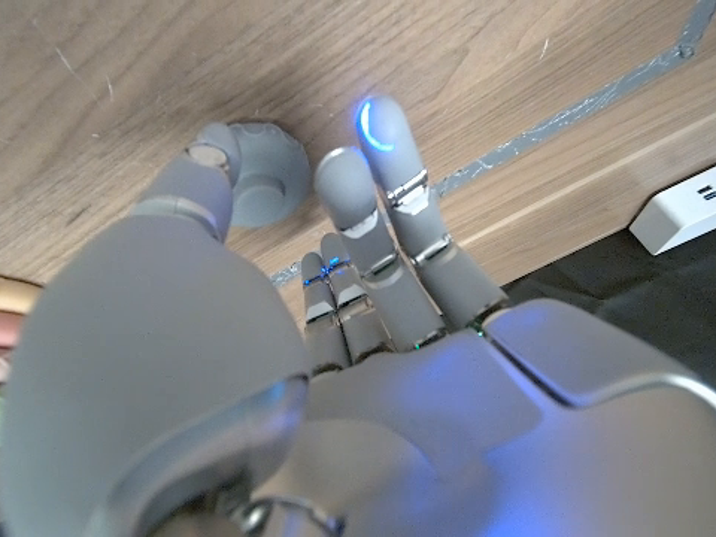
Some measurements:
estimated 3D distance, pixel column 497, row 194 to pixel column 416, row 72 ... 146 mm.
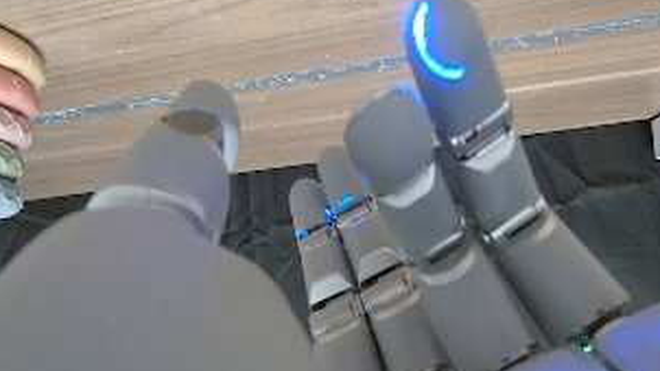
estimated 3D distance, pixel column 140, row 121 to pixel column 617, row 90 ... 424 mm.
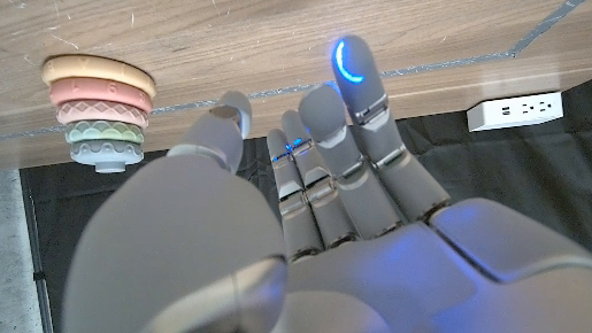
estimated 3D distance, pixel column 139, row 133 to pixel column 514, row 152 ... 680 mm.
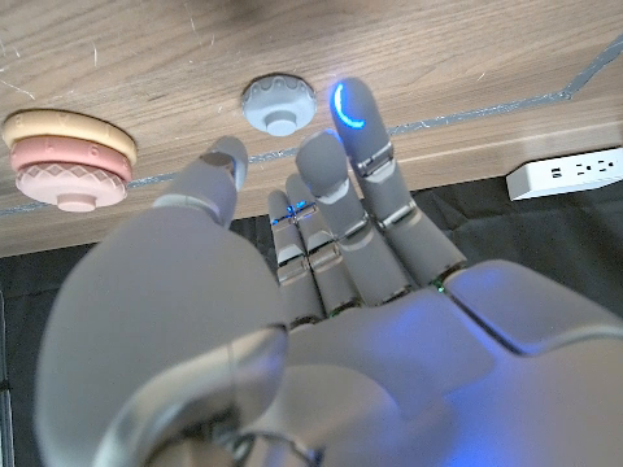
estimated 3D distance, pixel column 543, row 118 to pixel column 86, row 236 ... 799 mm.
